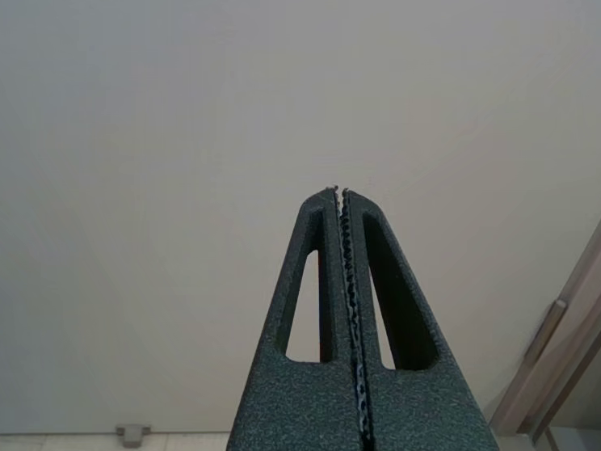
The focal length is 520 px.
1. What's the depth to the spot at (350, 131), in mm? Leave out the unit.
538
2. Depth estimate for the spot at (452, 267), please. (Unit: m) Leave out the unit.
0.665
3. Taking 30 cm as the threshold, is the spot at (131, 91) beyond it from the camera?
Yes
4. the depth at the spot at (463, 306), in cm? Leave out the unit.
71.5
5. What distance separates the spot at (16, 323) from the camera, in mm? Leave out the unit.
662
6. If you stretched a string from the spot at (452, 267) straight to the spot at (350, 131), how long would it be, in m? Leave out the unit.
0.244
